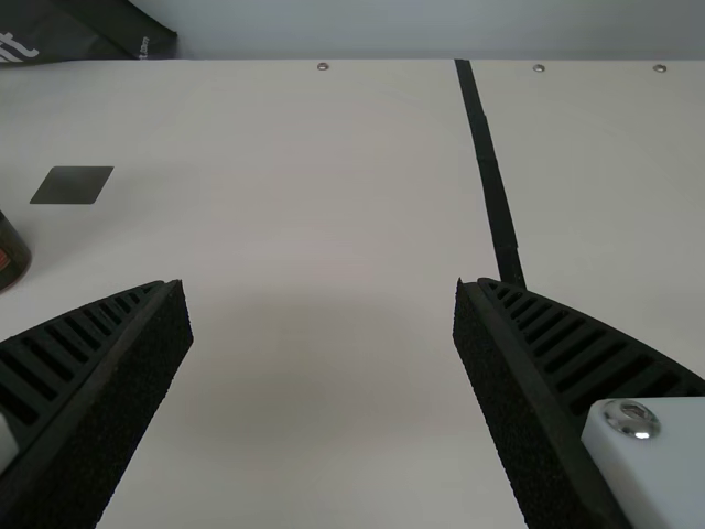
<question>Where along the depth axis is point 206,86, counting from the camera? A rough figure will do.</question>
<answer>Approx. 18 inches</answer>
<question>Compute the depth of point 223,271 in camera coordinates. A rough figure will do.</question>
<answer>Approx. 13 inches</answer>
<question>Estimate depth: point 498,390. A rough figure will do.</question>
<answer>Approx. 4 inches</answer>
